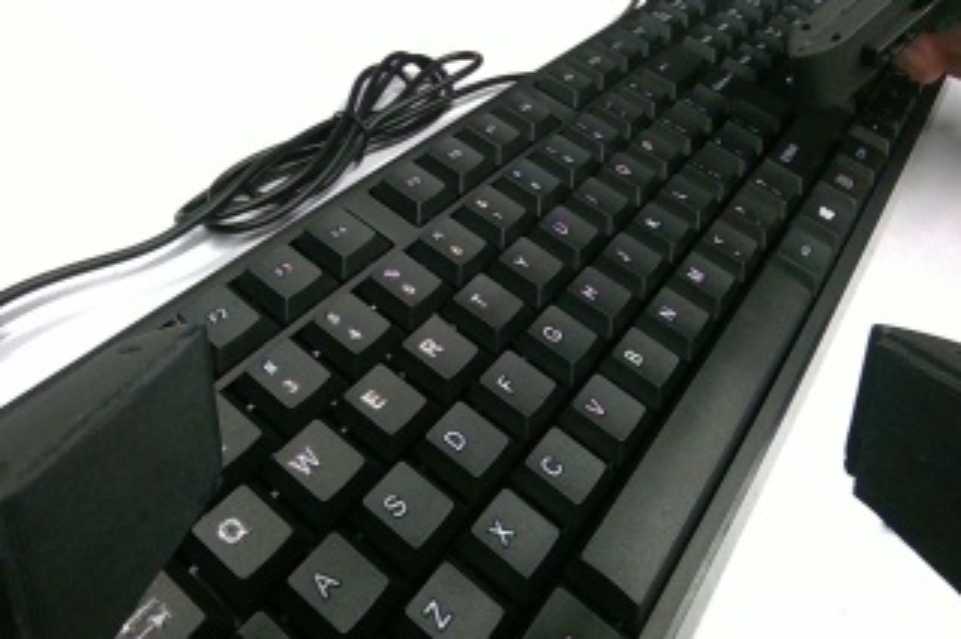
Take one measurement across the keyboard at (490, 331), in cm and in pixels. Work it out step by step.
Real size: about 13.5 cm
Opposite edges: (385, 166), (678, 627)
Apparent size = sqrt((678 - 385)^2 + (627 - 166)^2) = 546 px
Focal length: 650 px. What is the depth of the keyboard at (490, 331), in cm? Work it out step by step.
Depth = focal length * real size / apparent size = 650 * 13.5 / 546 = 16.1 cm
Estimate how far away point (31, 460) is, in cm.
5.6
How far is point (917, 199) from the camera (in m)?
0.255
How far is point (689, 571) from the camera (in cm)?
13.3
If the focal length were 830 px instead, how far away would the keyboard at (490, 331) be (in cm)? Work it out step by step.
Depth = focal length * real size / apparent size = 830 * 13.5 / 546 = 20.5 cm
